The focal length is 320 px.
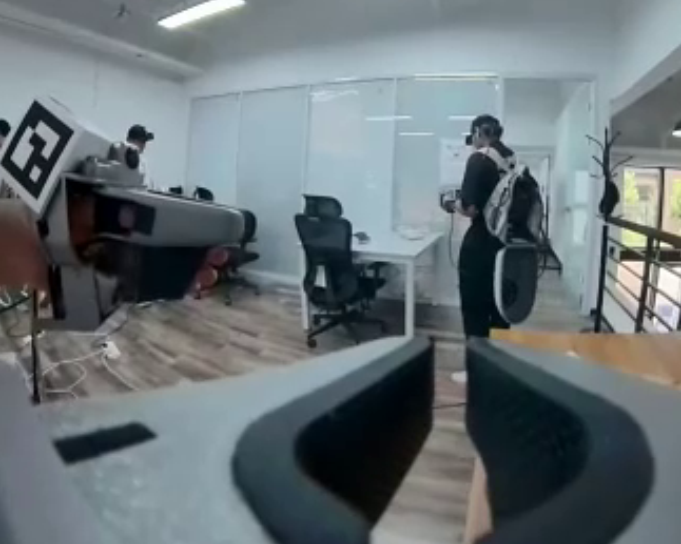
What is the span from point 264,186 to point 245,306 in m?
1.424

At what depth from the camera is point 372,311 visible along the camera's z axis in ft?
10.536

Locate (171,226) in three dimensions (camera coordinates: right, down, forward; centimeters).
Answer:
(-11.4, -2.6, 21.8)

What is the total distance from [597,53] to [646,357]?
287.4 centimetres

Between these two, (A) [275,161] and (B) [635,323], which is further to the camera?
(A) [275,161]

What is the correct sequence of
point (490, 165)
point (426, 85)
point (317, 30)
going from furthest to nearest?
point (317, 30) → point (426, 85) → point (490, 165)

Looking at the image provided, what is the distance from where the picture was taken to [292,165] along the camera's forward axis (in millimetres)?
3632

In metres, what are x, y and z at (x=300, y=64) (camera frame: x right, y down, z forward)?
(-0.601, -2.322, 3.303)

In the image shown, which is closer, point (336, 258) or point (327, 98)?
point (336, 258)

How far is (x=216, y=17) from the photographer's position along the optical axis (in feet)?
11.666

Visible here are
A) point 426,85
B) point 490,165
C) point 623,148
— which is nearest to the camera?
point 490,165

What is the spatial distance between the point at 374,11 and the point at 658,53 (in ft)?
9.285

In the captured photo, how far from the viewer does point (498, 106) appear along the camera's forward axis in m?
2.432

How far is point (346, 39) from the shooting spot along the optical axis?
9.698ft

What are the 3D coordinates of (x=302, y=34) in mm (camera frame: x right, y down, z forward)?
(-624, -2674, 3192)

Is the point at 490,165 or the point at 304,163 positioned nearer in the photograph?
the point at 490,165

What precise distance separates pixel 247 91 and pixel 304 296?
2.751 m

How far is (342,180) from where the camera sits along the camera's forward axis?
338.3 centimetres

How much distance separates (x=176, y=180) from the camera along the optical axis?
4.450 meters

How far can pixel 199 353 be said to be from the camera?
251.3 centimetres

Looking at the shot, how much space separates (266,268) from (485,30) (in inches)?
143.42

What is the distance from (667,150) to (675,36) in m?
4.354

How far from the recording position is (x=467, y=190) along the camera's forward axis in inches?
62.36
